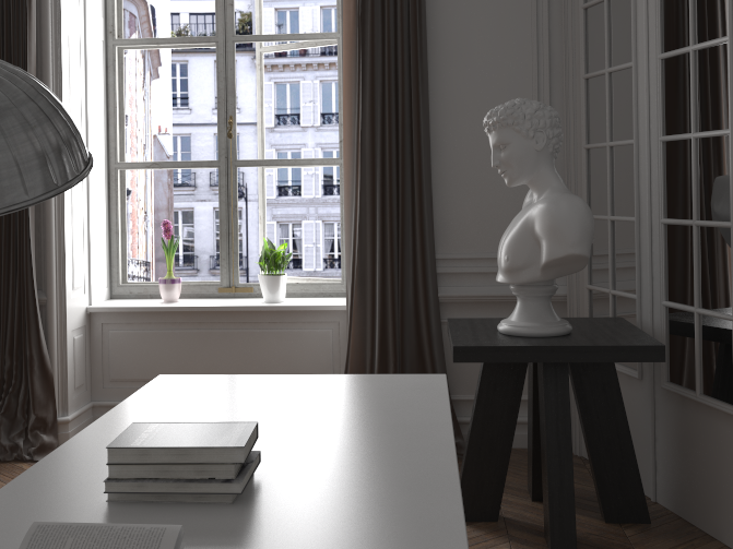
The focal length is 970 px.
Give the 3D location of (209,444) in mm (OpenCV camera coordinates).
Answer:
(-293, 315, 1821)

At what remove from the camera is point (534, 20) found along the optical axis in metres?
4.81

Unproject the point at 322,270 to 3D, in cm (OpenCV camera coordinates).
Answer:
(-39, -4, 857)

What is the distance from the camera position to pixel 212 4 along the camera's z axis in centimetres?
836

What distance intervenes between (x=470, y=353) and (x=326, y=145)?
17.0 feet

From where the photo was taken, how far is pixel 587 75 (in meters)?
4.51

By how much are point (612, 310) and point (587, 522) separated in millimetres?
980

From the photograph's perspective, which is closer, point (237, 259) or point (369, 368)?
point (369, 368)

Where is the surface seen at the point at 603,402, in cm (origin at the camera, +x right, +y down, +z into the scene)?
(92, 49, 385)

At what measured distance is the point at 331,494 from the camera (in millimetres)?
1860

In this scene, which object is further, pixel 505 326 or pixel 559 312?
pixel 559 312

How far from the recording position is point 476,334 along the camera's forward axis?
3799 mm

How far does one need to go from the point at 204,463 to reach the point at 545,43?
357 cm

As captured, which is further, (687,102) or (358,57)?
(358,57)

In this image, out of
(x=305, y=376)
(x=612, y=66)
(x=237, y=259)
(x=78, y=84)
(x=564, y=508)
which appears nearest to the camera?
(x=305, y=376)

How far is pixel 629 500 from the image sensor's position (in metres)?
3.88

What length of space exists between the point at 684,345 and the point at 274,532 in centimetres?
259

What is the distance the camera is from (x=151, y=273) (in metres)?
8.51

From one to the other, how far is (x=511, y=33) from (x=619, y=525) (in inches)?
94.6

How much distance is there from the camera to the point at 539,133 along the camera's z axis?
3695mm

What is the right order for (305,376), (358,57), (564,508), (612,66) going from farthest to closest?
(358,57), (612,66), (564,508), (305,376)

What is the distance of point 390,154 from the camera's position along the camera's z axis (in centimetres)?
475

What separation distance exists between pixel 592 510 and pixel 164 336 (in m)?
2.54
